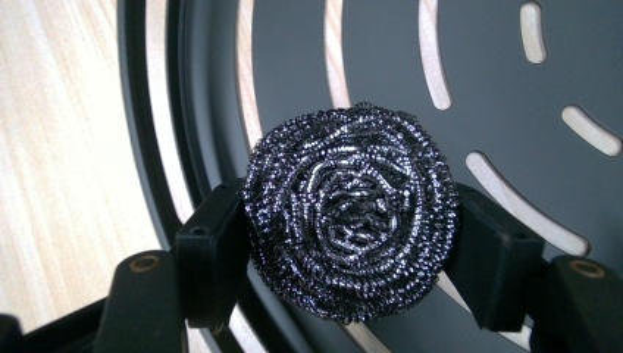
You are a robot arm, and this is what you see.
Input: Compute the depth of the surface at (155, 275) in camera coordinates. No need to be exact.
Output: The depth at the surface at (155, 275) is 0.06 metres.
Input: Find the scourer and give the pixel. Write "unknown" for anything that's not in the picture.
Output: (351, 221)
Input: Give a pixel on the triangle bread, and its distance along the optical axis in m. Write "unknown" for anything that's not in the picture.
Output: unknown
